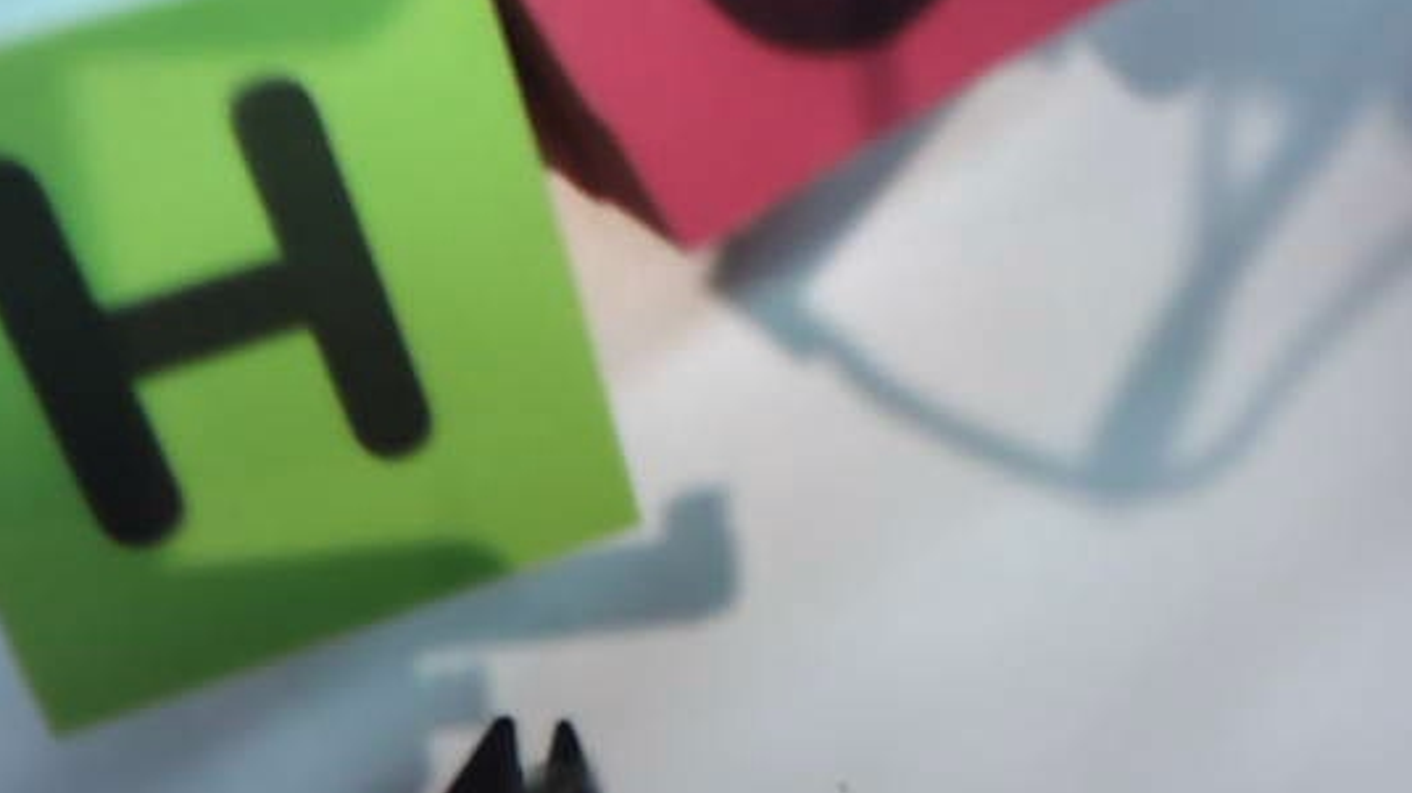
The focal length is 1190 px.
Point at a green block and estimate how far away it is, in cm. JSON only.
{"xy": [356, 472], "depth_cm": 9.5}
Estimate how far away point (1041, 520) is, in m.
0.171
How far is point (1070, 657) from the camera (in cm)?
17.8
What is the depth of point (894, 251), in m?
0.157
